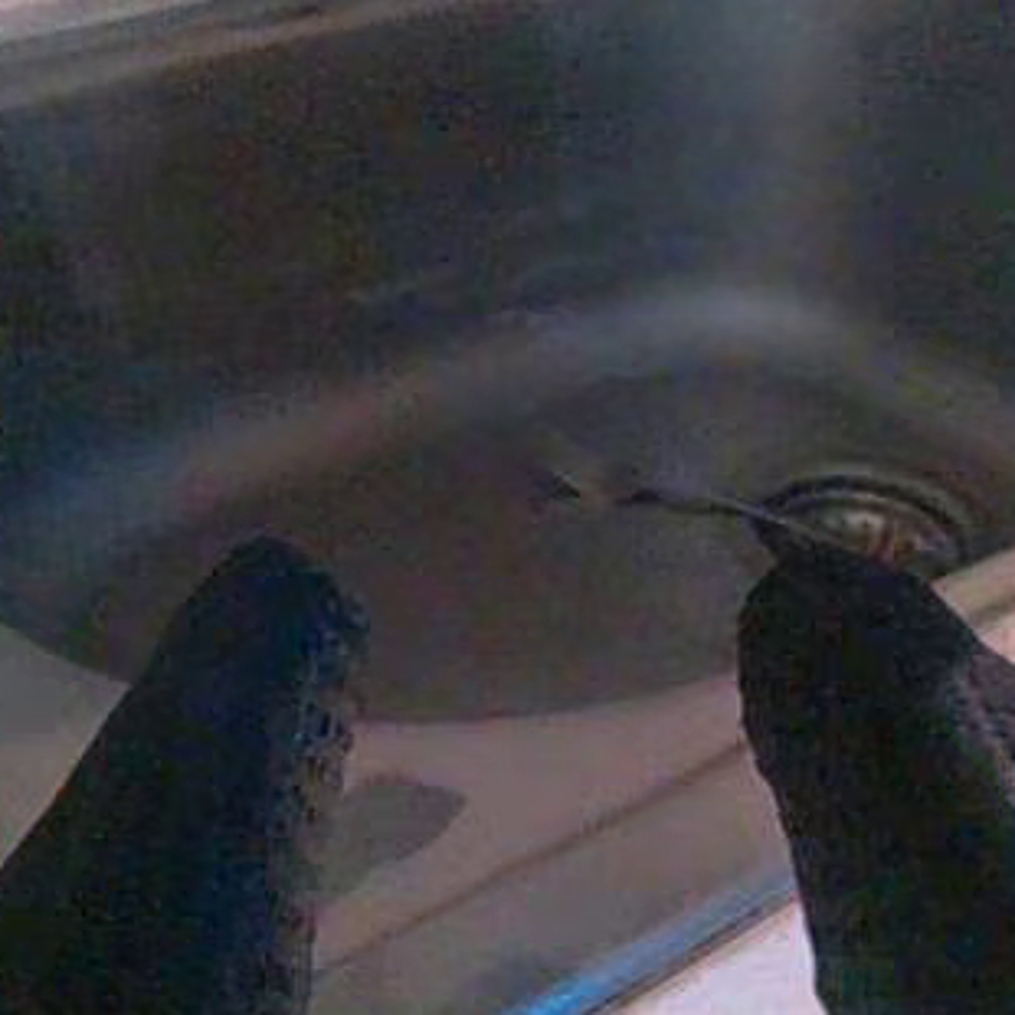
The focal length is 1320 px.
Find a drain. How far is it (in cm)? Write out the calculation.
Position in the image: (898, 522)
Opposite edges: (796, 482), (971, 549)
Size in pixels = √((971 - 796)² + (549 - 482)²) = 187 px
True size ≈ 7.5 cm
Distance from the camera = focal length · true size / size in pixels = 1320 · 7.5 / 187 = 52.9 cm
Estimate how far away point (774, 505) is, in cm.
55.2
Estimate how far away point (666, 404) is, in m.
0.599
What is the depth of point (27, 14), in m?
0.490
